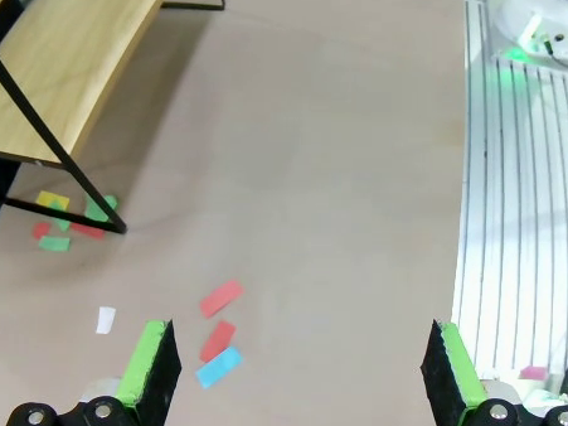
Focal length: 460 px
Estimate the depth separation of point (83, 161) relative to point (74, 287). No need to be exact. Spell it out.
=> three inches
Where along the depth axis is the shelf at pixel (40, 30), counting from the camera? No need to be exact. Spell it out.
=> nineteen inches
Work out how far point (183, 342) is from the camera's viewpoint. No need to be exact. Spell it out.
=> nineteen inches
